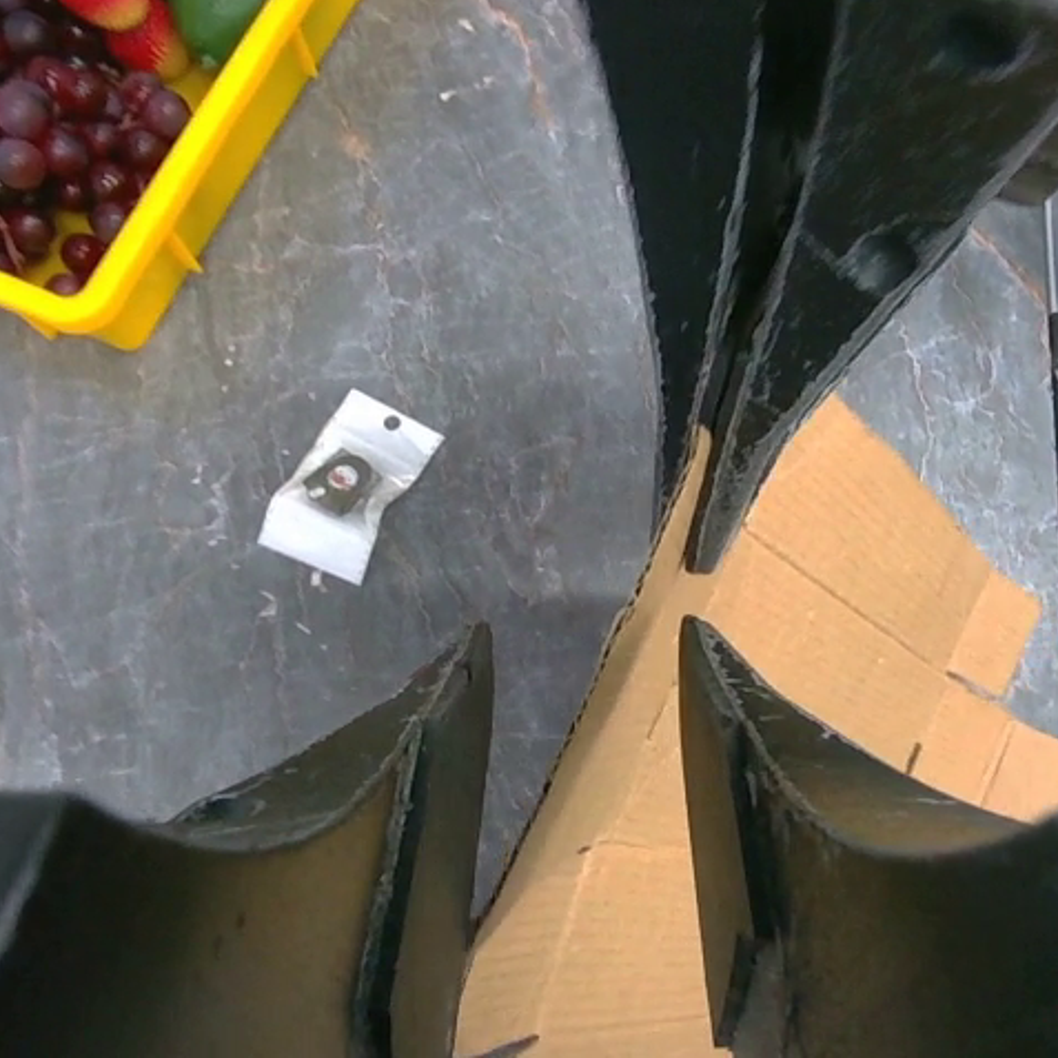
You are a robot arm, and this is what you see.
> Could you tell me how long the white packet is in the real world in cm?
8 cm
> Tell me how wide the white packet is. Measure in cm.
4 cm
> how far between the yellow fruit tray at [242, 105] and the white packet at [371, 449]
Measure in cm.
17 cm
